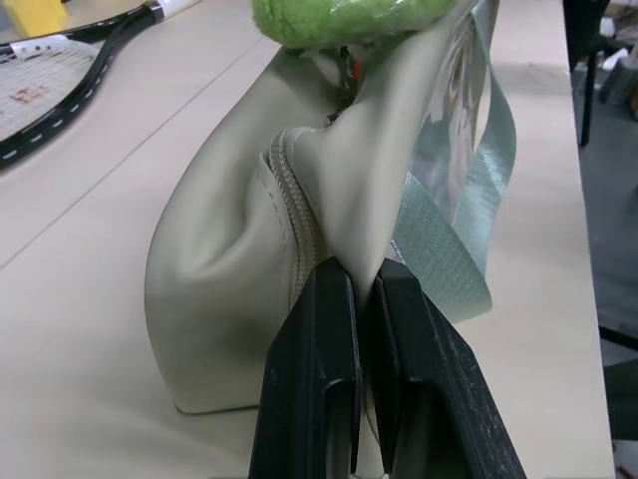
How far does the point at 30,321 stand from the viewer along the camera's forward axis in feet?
0.785

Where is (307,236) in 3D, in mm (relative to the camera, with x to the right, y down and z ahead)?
(-3, -2, 102)

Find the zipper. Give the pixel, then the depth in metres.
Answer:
(292,215), 0.103 metres

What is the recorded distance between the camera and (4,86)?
16.92 inches

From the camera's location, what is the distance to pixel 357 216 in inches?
3.39

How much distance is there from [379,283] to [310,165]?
3.7 centimetres

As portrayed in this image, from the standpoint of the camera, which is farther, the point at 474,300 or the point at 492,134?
the point at 492,134

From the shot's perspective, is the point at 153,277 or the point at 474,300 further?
the point at 474,300

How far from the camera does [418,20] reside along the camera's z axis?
0.119 m

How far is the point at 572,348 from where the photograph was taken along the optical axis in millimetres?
219

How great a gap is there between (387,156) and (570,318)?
20.3cm

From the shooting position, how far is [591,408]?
198mm

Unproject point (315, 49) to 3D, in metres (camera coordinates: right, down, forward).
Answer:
(-0.001, -0.066, 0.131)

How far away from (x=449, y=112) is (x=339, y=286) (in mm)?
131

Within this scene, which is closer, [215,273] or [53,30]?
[215,273]

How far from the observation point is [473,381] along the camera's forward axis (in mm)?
62

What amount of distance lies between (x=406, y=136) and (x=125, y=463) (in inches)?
7.66

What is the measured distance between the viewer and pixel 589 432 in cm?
19.0
